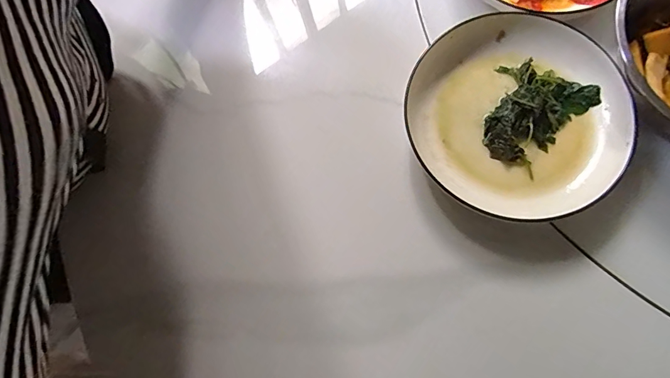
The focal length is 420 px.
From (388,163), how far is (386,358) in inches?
6.91

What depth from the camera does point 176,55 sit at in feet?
1.539

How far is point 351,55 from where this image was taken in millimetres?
436

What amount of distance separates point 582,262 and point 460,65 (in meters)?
0.221

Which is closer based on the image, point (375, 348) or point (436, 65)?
point (375, 348)

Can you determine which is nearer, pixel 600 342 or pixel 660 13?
pixel 600 342

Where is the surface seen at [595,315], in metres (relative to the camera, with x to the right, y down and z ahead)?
(0.234, 0.113, 0.351)

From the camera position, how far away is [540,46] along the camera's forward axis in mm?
387

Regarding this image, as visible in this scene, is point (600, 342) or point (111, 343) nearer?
point (600, 342)

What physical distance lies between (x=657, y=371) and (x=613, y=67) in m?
0.277

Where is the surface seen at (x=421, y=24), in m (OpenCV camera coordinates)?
(0.094, -0.176, 0.433)

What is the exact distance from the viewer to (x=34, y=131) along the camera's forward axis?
8.41 inches

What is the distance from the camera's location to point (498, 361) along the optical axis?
1.155 feet

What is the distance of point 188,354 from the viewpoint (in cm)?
38.3

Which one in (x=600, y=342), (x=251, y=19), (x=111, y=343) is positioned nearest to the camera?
(x=600, y=342)

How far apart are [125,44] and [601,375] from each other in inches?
22.42

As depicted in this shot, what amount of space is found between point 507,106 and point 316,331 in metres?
0.269

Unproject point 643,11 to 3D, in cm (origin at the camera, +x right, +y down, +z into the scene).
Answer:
(32.2, -18.5, 39.3)

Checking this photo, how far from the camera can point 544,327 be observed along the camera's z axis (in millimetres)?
355

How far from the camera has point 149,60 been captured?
1.524 feet

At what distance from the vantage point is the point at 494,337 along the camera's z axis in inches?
13.97

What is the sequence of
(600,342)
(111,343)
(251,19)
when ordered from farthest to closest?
(251,19), (111,343), (600,342)

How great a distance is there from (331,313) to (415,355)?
0.264 feet
